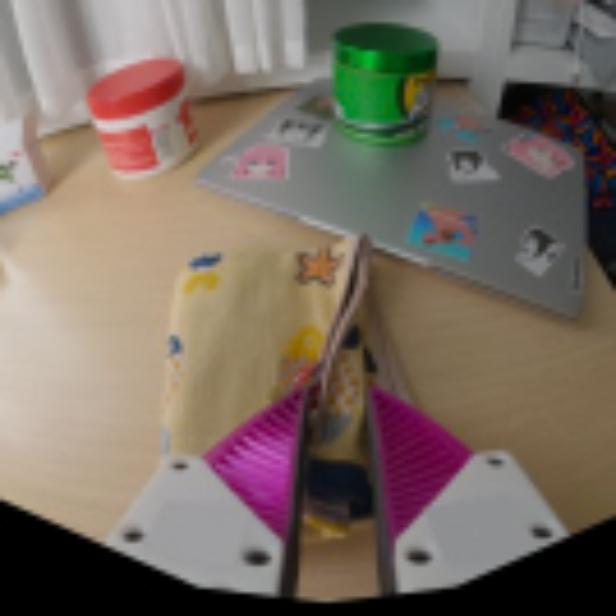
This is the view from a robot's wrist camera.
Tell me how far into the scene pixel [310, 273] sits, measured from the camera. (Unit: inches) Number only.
8.9
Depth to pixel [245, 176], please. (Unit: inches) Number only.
12.2
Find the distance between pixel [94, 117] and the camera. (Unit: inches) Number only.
11.6
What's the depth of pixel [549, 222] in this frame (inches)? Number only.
10.1
